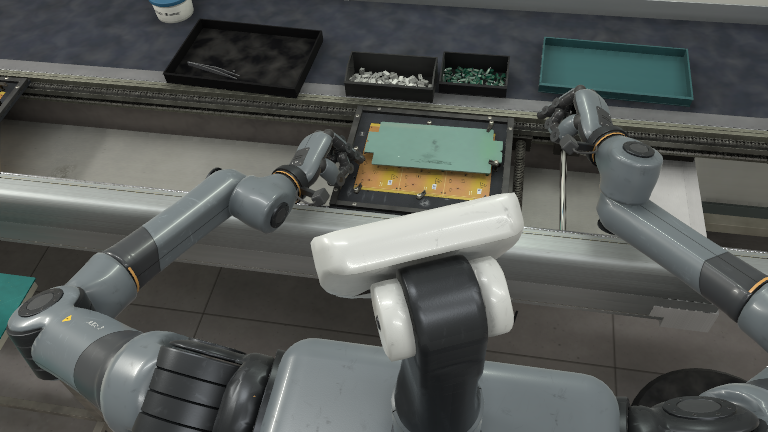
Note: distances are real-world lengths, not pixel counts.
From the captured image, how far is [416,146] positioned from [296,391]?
74.1cm

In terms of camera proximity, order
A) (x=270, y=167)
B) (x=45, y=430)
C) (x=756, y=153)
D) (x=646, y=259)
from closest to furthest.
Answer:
(x=646, y=259), (x=756, y=153), (x=270, y=167), (x=45, y=430)

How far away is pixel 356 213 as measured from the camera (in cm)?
114.5

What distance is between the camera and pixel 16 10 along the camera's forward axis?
158.3 centimetres

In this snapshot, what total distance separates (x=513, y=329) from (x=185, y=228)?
3.722 feet

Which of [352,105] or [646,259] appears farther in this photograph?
[352,105]

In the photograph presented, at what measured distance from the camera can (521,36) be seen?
1.43 metres

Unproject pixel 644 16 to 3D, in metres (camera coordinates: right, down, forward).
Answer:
(0.557, -0.427, 1.450)

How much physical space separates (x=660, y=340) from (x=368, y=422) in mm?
1498

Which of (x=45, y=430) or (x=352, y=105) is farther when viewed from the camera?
(x=45, y=430)

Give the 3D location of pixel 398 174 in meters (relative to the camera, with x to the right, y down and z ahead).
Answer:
(0.026, -0.074, 1.205)

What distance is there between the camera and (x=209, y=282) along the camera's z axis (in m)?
2.00

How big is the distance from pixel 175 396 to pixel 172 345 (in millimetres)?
61

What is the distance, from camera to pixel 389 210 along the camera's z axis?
1146mm

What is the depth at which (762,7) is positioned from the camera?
138.9 cm

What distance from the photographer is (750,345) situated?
1791 mm

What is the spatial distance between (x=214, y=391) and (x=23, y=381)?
4.965ft

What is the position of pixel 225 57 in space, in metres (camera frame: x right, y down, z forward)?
(-0.334, -0.334, 1.427)

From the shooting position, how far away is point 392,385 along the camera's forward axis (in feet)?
1.79

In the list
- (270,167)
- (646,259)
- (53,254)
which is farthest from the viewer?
(53,254)

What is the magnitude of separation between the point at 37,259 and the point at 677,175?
5.970ft

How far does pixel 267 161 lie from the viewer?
4.668 ft

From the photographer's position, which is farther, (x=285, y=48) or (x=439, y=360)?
(x=285, y=48)
